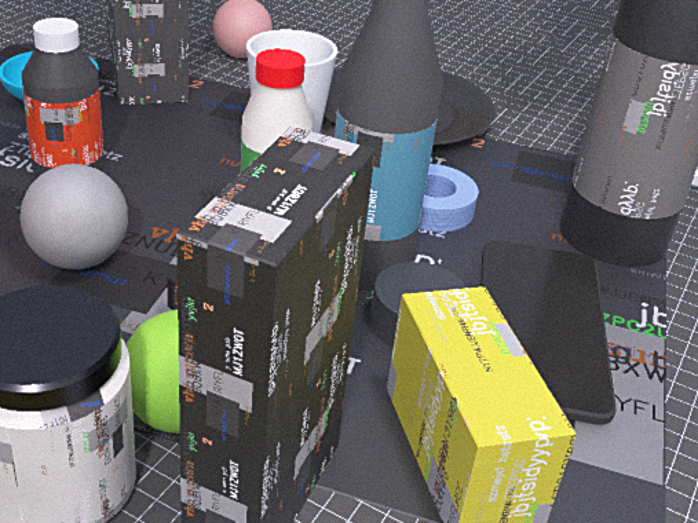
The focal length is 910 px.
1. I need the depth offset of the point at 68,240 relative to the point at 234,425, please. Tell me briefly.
182 millimeters behind.
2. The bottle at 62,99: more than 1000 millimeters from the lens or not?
No.
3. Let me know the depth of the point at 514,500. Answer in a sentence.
The depth is 429 millimeters.
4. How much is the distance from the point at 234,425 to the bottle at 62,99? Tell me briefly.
348 millimeters
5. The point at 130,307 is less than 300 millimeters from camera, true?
No.
